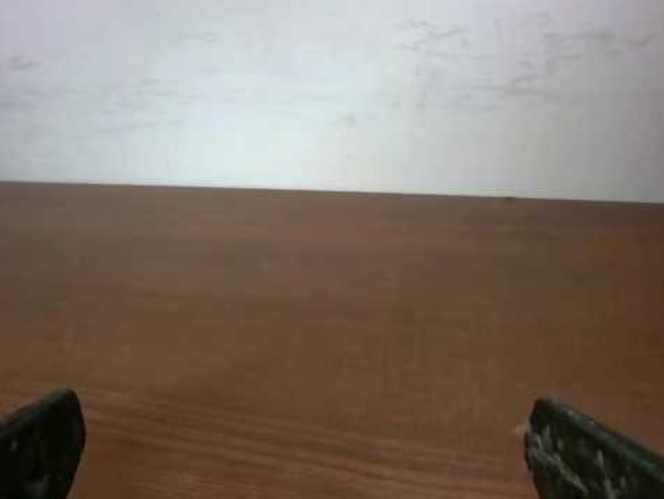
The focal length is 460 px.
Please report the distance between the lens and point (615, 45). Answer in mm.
Roughly 510 mm.
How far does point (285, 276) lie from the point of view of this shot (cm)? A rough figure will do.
The depth is 45 cm.
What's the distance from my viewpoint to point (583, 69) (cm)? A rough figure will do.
Estimated at 52 cm.
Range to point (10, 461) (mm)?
69 mm.
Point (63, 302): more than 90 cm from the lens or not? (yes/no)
No.
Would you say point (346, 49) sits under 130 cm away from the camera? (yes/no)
Yes.
